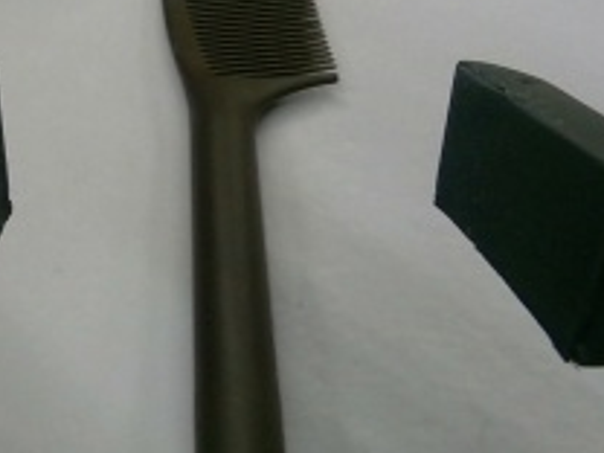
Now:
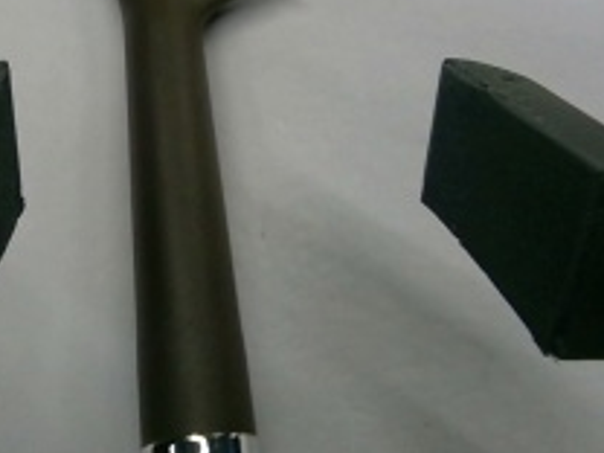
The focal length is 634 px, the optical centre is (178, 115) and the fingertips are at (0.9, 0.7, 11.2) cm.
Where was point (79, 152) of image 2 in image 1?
[147, 222]
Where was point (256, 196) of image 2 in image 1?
[294, 268]
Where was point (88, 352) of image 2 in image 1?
[150, 394]
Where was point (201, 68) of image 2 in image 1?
[253, 157]
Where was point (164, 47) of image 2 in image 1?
[222, 134]
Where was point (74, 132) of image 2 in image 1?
[142, 204]
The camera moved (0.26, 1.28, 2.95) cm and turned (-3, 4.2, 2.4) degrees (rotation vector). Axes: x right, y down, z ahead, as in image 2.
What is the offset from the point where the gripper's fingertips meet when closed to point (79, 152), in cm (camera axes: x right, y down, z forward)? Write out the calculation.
Match in image 1: (147, 222)
Lens distortion: small
Corrected for the turn = (147, 222) rotated by (3, -4.2, -2.4) degrees = (104, 191)
Parallax in y = 191 - 152 = 39 px
Pixels from centre = 191 - 115 = 76 px
Depth = (focal length * move down - pixels from centre * move ahead) / parallax = (634 * 1.28 - 76 * 2.95) / 39 = (811.52 - 224.2) / 39 = 587.32 / 39 = 15.1 cm
Right of the camera = (x - centre x) * depth / focal length = (79 - 178) * 15.1 / 634 = -2.4 cm
Down from the camera = (y - centre y) * depth / focal length = (152 - 115) * 15.1 / 634 = 0.9 cm
From the fingertips = (right, down, depth) - fingertips = (-2.4, 0.9, 15.1) - (0.9, 0.7, 11.2) = (-3.3, 0.2, 3.9) cm
Between the fingers? no
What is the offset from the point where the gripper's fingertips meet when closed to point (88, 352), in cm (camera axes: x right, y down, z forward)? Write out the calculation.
Match in image 1: (150, 394)
Lens distortion: small
Corrected for the turn = (150, 394) rotated by (3, -4.2, -2.4) degrees = (115, 358)
Parallax in x = 115 - 88 = 27 px
Pixels from centre = 115 - 178 = -63 px
Depth = (focal length * move right - pixels from centre * move ahead) / parallax = (634 * 0.26 - (-63) * 2.95) / 27 = (164.84 - (-185.85)) / 27 = 350.69 / 27 = 13.0 cm
Right of the camera = (x - centre x) * depth / focal length = (88 - 178) * 13.0 / 634 = -1.8 cm
Down from the camera = (y - centre y) * depth / focal length = (352 - 115) * 13.0 / 634 = 4.9 cm
From the fingertips = (right, down, depth) - fingertips = (-1.8, 4.9, 13.0) - (0.9, 0.7, 11.2) = (-2.7, 4.2, 1.8) cm
Between the fingers? no
